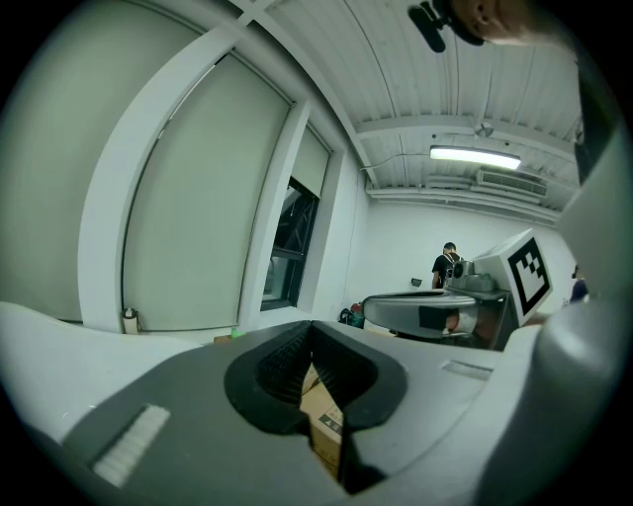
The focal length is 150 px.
What's the camera depth reading for the spot at (224, 315)? Answer in a sentence.
The camera is 1.00 m from the spot at (224, 315).
In terms of depth, which comes first from the camera: the spot at (346, 279) or the spot at (302, 181)? Answer in a sentence.
The spot at (302, 181) is nearer the lens.
Which has the larger distance to the camera, the spot at (318, 189) or the spot at (407, 225)? Answer in a sentence.
The spot at (407, 225) is deeper.
Which sits further from the lens, the spot at (367, 215) or the spot at (197, 320)? Answer in a sentence.
The spot at (367, 215) is the farther one.
